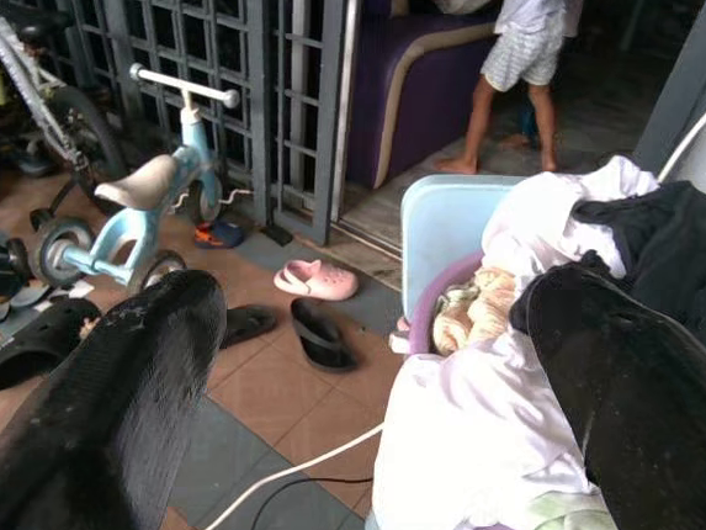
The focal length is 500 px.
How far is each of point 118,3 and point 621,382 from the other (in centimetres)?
163.4

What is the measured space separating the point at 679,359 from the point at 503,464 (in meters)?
0.249

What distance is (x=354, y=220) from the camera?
1.482 metres

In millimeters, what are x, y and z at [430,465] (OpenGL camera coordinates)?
(50, -129, -322)

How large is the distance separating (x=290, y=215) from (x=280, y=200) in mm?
49

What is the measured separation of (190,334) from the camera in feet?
0.271

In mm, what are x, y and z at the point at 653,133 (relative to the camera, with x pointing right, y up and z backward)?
(492, 215, -823)

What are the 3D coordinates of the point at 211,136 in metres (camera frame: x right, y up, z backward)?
(-0.400, 0.362, -1.412)

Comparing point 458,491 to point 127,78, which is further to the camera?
point 127,78

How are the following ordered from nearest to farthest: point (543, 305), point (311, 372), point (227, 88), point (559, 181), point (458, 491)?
point (543, 305) → point (458, 491) → point (559, 181) → point (311, 372) → point (227, 88)

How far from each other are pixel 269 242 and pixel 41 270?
549mm

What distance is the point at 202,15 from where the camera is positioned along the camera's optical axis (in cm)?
122.8

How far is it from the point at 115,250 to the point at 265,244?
386 millimetres

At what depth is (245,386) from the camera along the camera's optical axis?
1040mm

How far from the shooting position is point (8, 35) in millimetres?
1267

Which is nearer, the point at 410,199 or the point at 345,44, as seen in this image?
the point at 410,199

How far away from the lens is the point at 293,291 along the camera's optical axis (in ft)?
4.062

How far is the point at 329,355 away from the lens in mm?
1105

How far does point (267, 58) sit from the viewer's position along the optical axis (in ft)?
3.864

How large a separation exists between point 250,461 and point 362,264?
609 millimetres

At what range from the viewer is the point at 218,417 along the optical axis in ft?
3.230

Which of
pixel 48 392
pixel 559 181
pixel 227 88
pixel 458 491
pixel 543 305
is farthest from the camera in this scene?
pixel 227 88

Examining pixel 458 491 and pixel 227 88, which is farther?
pixel 227 88
